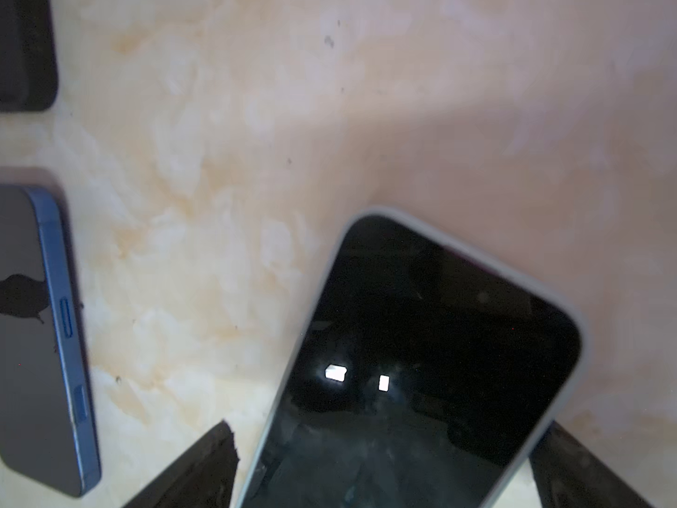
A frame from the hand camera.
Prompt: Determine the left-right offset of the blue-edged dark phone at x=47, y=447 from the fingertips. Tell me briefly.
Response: About 0.169 m left, I think.

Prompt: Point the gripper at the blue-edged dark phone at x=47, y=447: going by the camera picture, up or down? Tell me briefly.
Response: Down from the camera's view.

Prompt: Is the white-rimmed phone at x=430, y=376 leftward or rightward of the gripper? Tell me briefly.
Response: Right for the white-rimmed phone at x=430, y=376.

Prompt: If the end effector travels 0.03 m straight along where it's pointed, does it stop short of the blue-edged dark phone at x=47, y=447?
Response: Yep.

